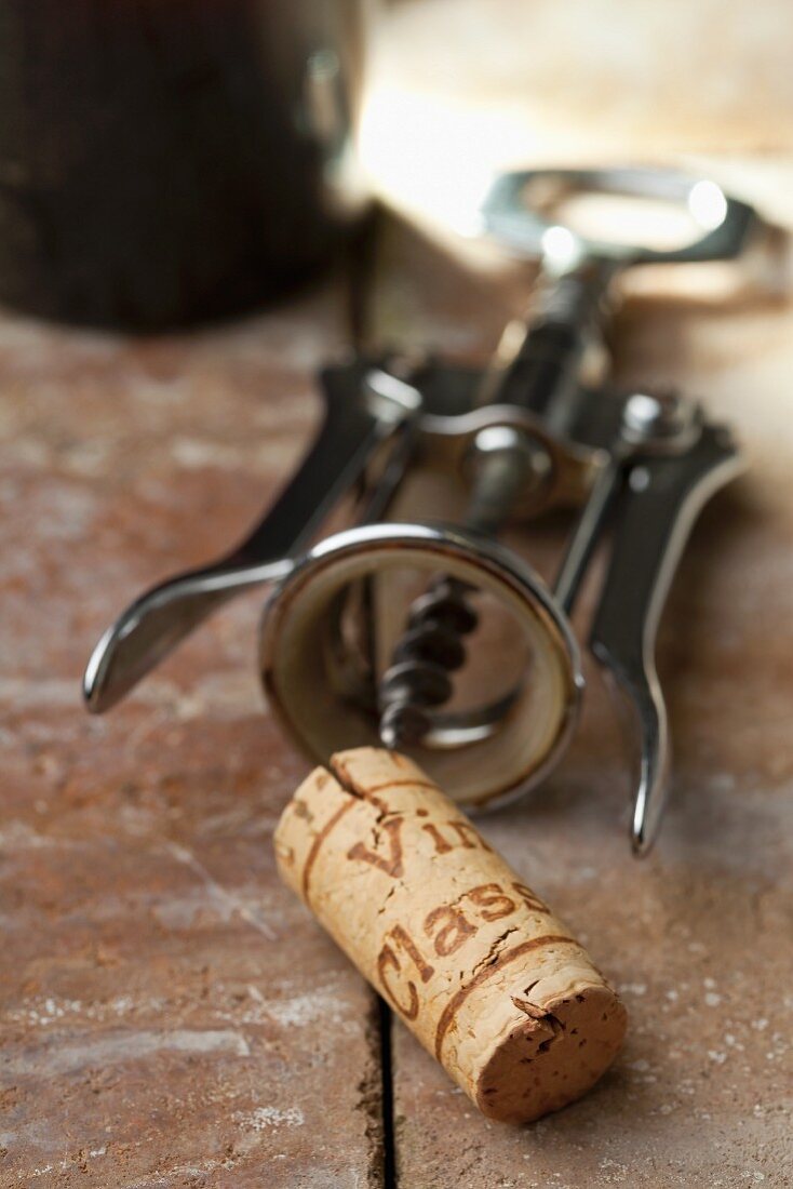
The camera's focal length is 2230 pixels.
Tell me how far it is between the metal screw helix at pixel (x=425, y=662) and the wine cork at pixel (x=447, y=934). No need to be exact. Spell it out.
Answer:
Forty millimetres
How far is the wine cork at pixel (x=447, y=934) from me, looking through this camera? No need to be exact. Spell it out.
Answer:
Two hundred thirteen millimetres
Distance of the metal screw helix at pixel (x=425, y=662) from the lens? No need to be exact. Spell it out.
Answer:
Two hundred forty-four millimetres
